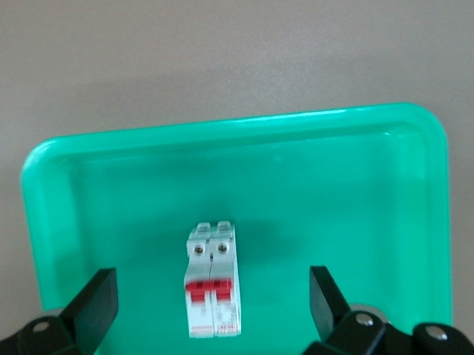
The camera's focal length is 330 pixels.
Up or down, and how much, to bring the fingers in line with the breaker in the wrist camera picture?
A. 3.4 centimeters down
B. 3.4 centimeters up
A. 3.4 centimeters down

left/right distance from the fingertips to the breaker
0.5 centimeters left

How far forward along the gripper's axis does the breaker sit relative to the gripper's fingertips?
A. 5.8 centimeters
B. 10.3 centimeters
A. 5.8 centimeters

